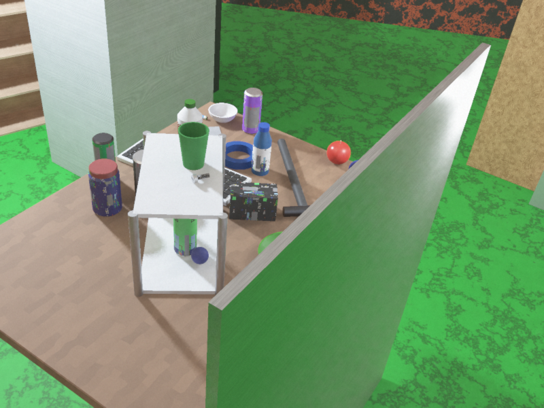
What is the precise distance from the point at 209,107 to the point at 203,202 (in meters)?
0.739

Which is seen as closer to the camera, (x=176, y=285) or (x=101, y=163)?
(x=176, y=285)

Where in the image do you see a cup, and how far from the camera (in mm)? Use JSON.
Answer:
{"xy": [193, 145], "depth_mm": 1247}

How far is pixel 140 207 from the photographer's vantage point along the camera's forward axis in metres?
1.185

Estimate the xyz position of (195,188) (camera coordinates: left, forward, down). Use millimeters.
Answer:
(157, 1246, -31)

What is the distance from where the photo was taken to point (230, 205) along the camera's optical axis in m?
1.498

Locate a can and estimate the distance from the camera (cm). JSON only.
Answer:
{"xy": [251, 110], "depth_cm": 179.4}

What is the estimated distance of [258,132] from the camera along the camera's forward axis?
161.9 cm

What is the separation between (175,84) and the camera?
9.386 ft

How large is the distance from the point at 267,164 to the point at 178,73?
1352 millimetres

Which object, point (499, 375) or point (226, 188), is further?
point (499, 375)

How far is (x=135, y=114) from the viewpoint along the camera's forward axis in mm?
2706

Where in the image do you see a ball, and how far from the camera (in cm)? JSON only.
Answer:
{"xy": [200, 255], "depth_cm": 135.2}

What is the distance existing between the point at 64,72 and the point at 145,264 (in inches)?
62.51

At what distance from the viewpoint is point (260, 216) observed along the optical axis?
152.2 centimetres

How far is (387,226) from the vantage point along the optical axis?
4.145ft

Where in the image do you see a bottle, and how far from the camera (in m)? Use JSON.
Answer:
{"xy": [262, 150], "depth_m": 1.630}

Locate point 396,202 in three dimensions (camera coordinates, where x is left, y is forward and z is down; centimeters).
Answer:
(-25.5, 124.3, -0.2)

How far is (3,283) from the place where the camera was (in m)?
1.295

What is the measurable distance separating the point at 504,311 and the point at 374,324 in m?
1.145

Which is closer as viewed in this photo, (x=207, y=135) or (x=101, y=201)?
(x=207, y=135)
